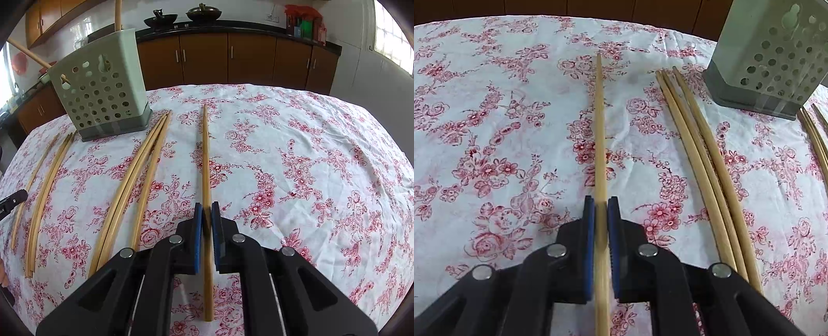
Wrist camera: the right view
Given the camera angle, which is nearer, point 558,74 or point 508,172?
point 508,172

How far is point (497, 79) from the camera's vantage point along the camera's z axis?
0.17 meters

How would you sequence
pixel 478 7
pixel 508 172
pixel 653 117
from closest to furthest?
pixel 508 172
pixel 653 117
pixel 478 7

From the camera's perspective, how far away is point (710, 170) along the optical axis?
6.06 inches

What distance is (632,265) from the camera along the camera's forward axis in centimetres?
7.5

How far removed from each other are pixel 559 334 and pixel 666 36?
12.51 inches

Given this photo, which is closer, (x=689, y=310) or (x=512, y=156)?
(x=689, y=310)

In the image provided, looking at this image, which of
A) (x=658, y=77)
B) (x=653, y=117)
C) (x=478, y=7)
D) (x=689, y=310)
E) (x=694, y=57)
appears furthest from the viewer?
(x=478, y=7)

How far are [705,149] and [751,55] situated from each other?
0.09m

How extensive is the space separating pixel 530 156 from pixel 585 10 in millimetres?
1274

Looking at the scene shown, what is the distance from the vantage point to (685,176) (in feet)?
0.50

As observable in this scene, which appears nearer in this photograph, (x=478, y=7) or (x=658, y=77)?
(x=658, y=77)

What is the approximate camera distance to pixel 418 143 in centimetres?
12.5

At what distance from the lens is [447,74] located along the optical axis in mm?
168

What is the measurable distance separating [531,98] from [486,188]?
81mm

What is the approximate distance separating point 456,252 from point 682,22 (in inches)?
56.40

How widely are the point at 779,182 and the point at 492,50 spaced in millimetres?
296

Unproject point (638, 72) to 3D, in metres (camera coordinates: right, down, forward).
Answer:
(0.018, -0.089, 0.210)

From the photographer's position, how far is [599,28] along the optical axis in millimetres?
254

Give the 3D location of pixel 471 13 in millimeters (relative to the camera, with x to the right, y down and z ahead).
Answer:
(-872, -907, 986)

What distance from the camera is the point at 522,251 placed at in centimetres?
10.7

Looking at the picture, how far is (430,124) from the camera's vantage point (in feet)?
0.44

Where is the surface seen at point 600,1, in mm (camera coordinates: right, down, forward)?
(-92, -879, 1043)
